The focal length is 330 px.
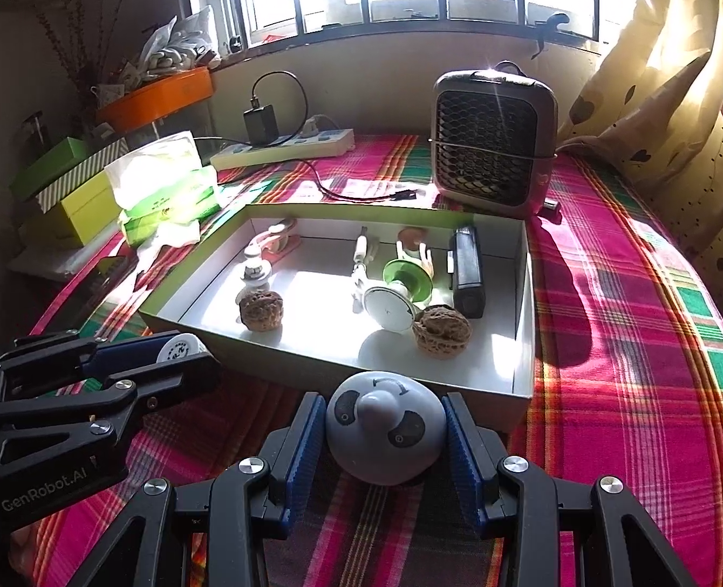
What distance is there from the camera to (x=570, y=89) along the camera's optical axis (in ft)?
1.365

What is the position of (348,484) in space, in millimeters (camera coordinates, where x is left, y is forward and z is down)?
(7, 137, 89)

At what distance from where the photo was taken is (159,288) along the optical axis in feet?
0.692

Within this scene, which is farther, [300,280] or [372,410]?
[300,280]

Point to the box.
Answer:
[522,388]

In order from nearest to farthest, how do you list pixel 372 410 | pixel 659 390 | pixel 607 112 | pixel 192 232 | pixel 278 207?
pixel 372 410 < pixel 659 390 < pixel 278 207 < pixel 192 232 < pixel 607 112

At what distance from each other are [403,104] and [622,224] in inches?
17.47

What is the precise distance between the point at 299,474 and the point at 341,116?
2.184 ft

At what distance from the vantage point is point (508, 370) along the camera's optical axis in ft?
0.551

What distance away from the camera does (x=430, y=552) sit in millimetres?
107

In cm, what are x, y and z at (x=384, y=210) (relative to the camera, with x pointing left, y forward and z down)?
(-1.7, 25.3, -6.5)

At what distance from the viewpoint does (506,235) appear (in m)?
0.228

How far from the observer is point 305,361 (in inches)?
6.00

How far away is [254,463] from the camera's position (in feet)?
0.252

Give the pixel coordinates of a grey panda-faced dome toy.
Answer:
[386,434]

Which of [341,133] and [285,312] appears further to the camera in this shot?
[341,133]

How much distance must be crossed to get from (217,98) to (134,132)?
22.1 cm

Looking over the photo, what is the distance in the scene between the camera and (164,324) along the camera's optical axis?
18.9 cm

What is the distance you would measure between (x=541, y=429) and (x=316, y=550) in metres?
0.124
